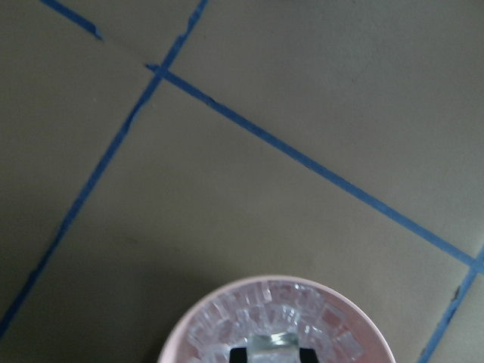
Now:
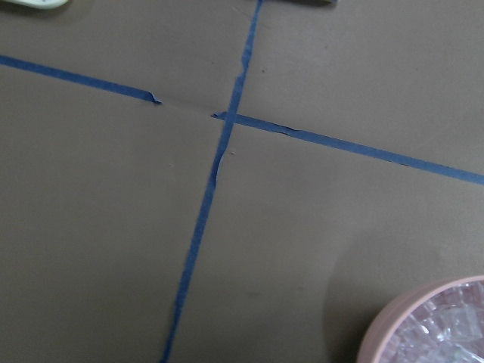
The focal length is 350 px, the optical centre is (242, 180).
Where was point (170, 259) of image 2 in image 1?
[67, 185]
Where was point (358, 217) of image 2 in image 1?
[248, 201]
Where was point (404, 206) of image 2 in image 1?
[295, 204]
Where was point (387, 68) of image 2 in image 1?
[326, 69]
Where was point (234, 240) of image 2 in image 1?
[128, 185]
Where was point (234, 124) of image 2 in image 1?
[162, 79]
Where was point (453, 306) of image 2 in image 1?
[285, 303]
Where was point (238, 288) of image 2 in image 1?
[119, 229]
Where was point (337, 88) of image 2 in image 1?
[271, 74]
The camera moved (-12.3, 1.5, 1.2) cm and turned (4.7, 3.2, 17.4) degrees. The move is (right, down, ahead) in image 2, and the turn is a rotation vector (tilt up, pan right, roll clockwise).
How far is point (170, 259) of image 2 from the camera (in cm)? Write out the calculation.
Same point in image 1: (67, 185)
Lens distortion: small
Without the rotation = (67, 185) rotated by (-4.7, -3.2, -17.4) degrees = (54, 271)
Parallax in x = 54 − 170 = -116 px
Pixels from centre = 54 − 242 = -188 px
Depth = (focal length × move right − pixels from centre × move ahead) / parallax = (350 × (-12.3) − (-188) × 1.2) / (-116) = (-4305 − (-225.6)) / (-116) = -4079.4 / (-116) = 35.2 cm
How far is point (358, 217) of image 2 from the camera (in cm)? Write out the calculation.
Same point in image 1: (248, 201)
Lens distortion: small
Without the rotation = (248, 201) rotated by (-4.7, -3.2, -17.4) degrees = (239, 230)
Parallax in x = 239 − 358 = -119 px
Pixels from centre = 239 − 242 = -3 px
Depth = (focal length × move right − pixels from centre × move ahead) / parallax = (350 × (-12.3) − (-3) × 1.2) / (-119) = (-4305 − (-3.6)) / (-119) = -4301.4 / (-119) = 36.1 cm
